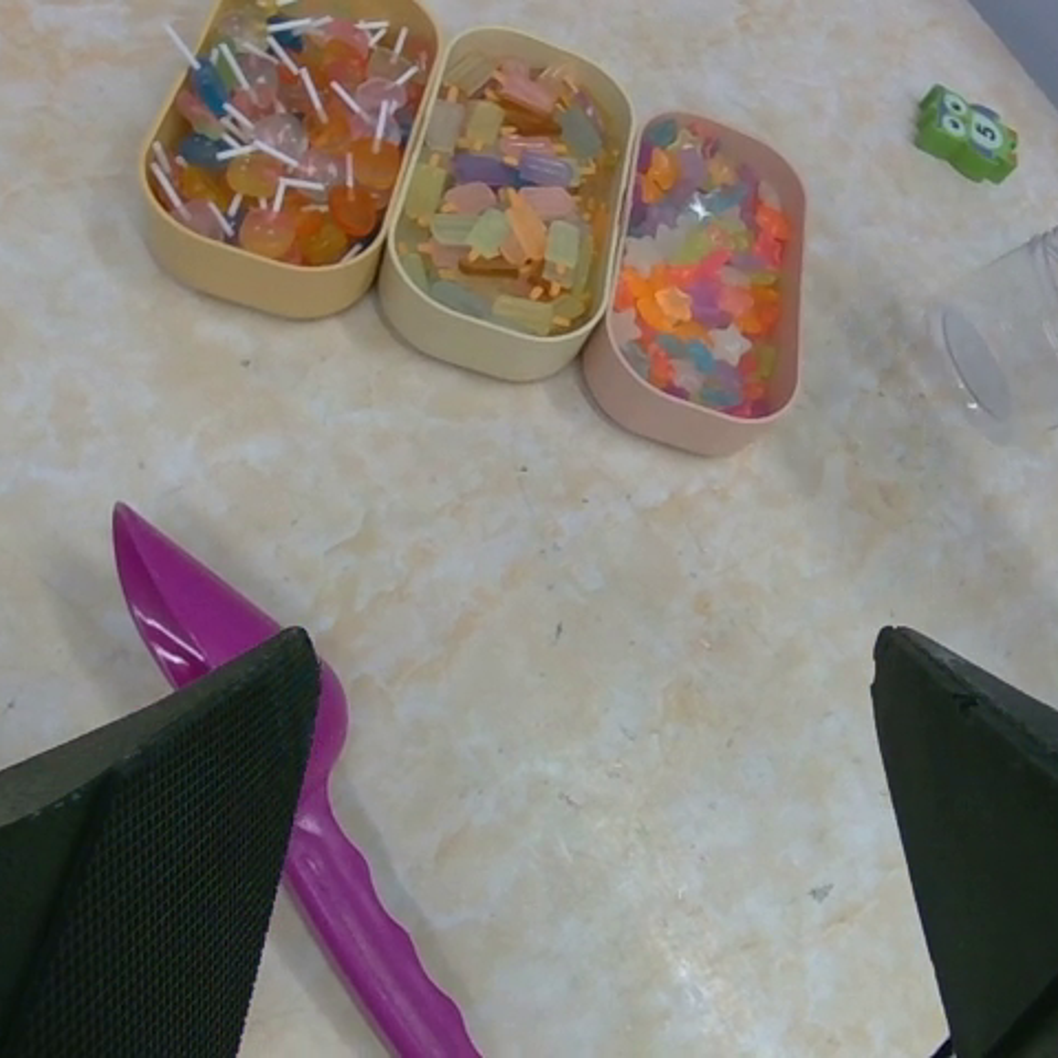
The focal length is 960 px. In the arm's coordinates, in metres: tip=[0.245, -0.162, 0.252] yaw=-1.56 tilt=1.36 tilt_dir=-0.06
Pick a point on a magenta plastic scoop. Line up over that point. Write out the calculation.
Magenta plastic scoop: pixel (199, 622)
Spot straight below the gripper: (389, 865)
Gap right in the image ≈ -0.075 m
Gap up in the image ≈ 0.062 m
Image right, in the arm's axes = (cos(yaw), sin(yaw)) = (cos(-1.56), sin(-1.56)) = (0.011, -1.000)
Image up, in the arm's axes = (-sin(yaw), cos(yaw)) = (1.000, 0.011)
Move = gap right · image right + gap up · image up = -0.075 · (0.011, -1.000) + 0.062 · (1.000, 0.011) = (0.061, 0.076) m
Goal = tip + move = (0.245, -0.162) + (0.061, 0.076) = (0.306, -0.086) m
Distance to move = √(0.061² + 0.076²) = 0.097 m
Already lined up (within 0.02 m)? 0.097 ≥ 0.02, so no
